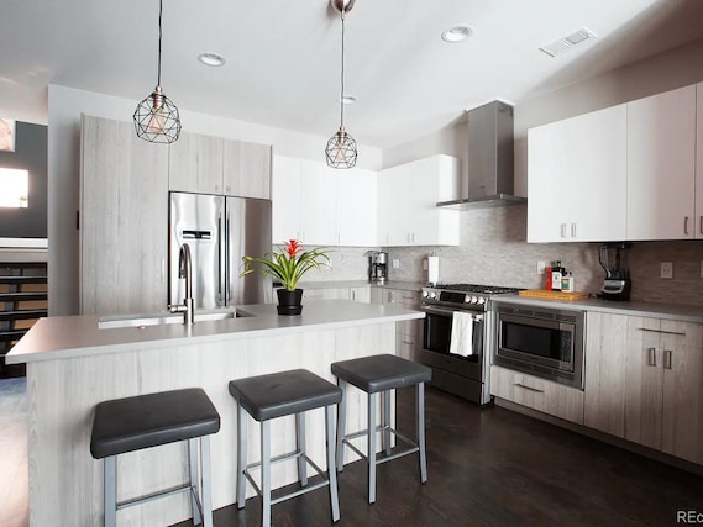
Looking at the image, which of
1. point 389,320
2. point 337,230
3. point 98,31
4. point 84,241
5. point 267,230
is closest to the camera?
point 389,320

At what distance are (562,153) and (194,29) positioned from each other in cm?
279

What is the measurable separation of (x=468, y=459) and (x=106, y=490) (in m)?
1.95

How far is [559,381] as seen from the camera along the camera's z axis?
2.90 m

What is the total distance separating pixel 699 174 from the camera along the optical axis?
2388 mm

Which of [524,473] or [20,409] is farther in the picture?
[20,409]

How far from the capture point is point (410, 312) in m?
2.39

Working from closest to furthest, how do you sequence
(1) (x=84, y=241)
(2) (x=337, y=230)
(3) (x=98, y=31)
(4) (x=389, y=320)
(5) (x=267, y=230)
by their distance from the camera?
(4) (x=389, y=320), (3) (x=98, y=31), (1) (x=84, y=241), (5) (x=267, y=230), (2) (x=337, y=230)

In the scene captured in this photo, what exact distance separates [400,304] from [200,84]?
288cm

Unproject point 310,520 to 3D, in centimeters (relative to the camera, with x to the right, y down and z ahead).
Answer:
(-19, 122, 190)

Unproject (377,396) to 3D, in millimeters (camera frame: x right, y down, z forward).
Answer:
(170, 862, 2582)

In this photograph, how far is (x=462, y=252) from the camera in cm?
436

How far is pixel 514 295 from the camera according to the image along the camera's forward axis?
11.0ft

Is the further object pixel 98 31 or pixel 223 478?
pixel 98 31

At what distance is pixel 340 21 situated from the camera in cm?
250

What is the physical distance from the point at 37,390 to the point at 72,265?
2525 millimetres

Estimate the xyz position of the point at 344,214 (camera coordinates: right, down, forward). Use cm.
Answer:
(-9, -61, 491)

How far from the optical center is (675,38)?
2626 millimetres

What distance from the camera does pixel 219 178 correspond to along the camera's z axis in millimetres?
3844

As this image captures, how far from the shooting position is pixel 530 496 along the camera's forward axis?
82.0 inches

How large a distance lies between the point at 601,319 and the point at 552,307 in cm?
33

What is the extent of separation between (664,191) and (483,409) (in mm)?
2071

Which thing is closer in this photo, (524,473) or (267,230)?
(524,473)
